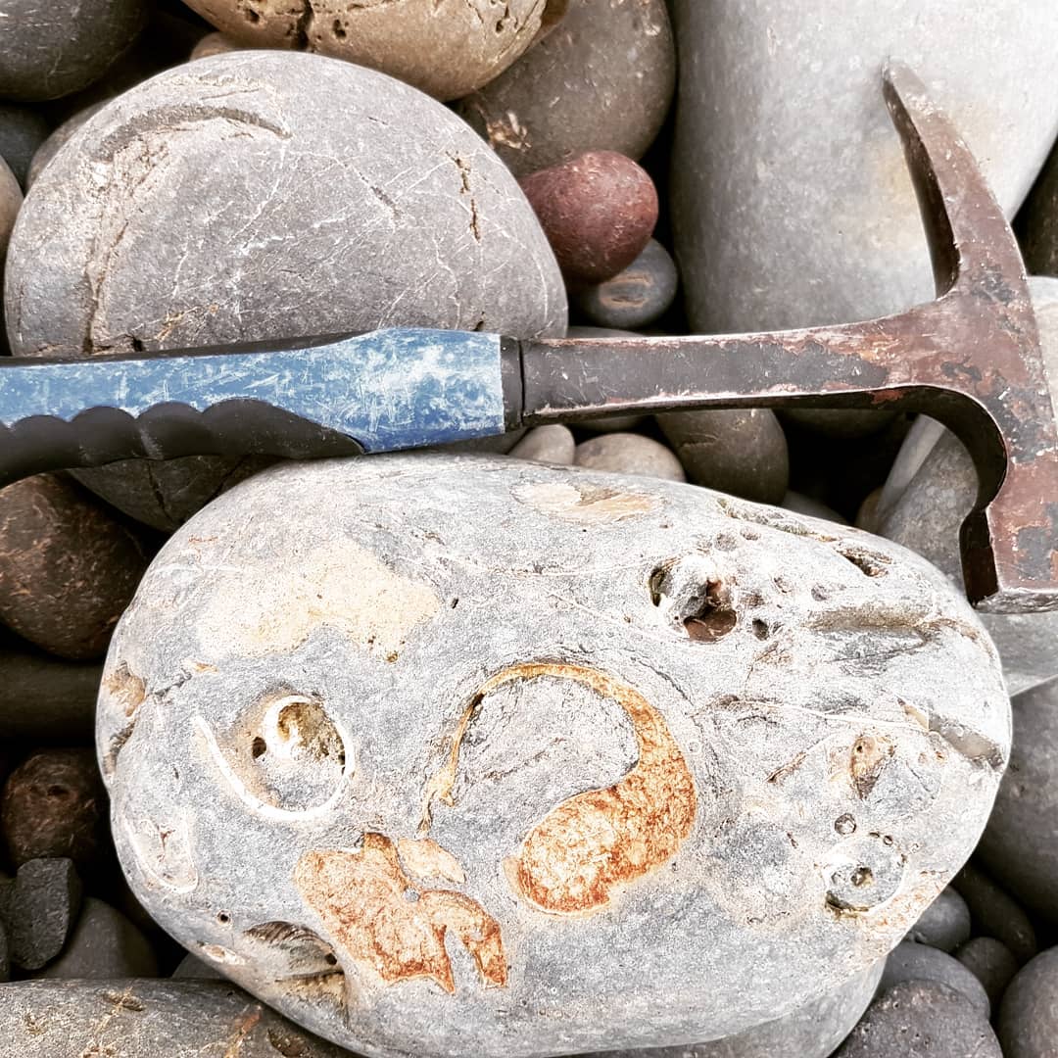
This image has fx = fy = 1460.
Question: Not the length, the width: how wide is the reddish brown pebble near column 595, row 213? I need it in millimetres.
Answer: About 41 mm.

